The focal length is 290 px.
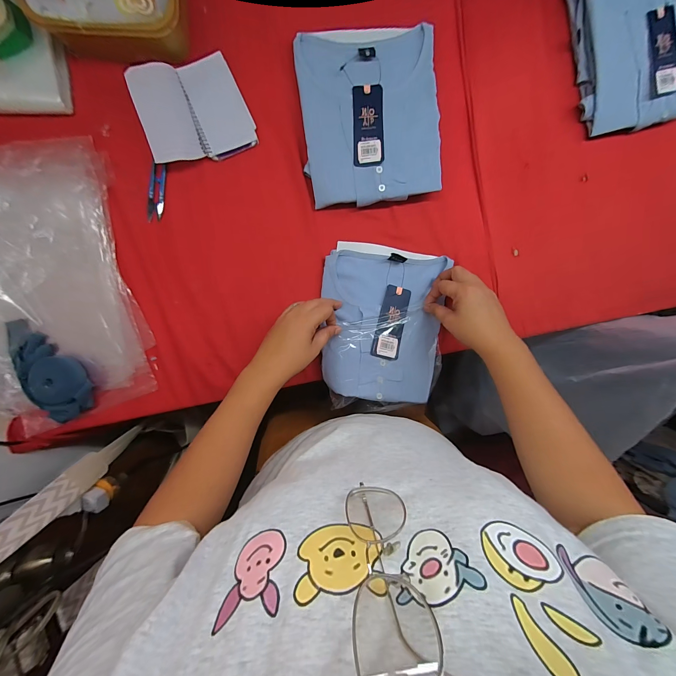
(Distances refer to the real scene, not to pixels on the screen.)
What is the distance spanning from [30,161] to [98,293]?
0.724ft

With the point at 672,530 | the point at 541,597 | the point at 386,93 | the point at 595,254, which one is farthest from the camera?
the point at 595,254

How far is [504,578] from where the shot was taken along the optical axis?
7.07 inches

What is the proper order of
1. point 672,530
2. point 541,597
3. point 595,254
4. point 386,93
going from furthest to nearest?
1. point 595,254
2. point 386,93
3. point 672,530
4. point 541,597

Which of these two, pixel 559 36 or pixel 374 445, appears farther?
pixel 559 36

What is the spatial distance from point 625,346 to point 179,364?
28.93 inches

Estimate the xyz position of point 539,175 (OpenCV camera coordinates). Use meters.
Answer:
(0.357, -0.289, 0.511)

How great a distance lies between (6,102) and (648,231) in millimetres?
1073

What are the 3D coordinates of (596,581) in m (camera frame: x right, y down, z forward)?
(0.168, 0.158, 0.188)

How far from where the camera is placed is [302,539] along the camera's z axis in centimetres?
20.7

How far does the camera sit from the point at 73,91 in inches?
17.64

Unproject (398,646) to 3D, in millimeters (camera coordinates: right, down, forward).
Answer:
(32, 165, 154)

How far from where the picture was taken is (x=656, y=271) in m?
0.524

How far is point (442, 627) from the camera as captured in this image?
16.1 centimetres

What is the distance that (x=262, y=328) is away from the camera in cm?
50.7

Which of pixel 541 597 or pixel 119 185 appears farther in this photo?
pixel 119 185

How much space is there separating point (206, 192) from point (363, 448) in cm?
46.6

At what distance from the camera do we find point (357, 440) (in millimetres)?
342

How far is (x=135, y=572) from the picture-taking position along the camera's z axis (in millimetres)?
244

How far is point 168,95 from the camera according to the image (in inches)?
17.38

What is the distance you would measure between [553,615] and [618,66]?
725 millimetres

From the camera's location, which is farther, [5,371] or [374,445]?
[5,371]
